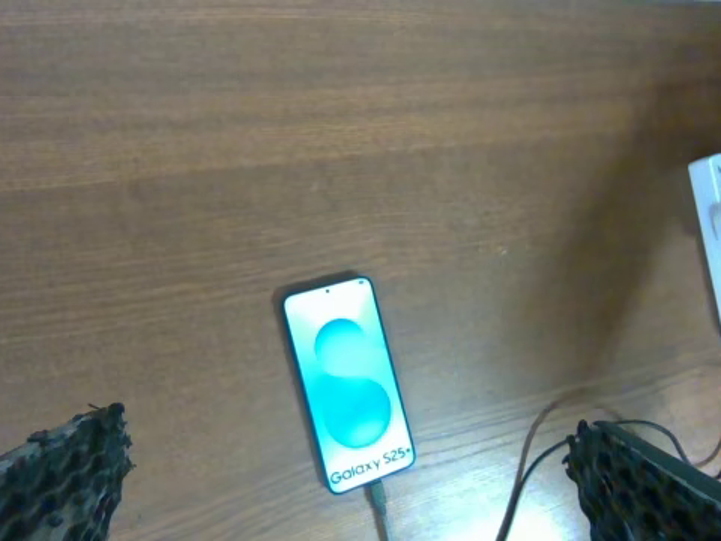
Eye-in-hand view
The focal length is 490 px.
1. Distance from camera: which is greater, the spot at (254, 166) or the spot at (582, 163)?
spot at (582, 163)
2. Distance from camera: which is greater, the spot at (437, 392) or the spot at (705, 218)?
spot at (705, 218)
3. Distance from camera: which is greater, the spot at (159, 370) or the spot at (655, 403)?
spot at (655, 403)
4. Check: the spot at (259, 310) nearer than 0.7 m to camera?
yes
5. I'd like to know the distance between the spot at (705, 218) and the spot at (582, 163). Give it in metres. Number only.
0.167
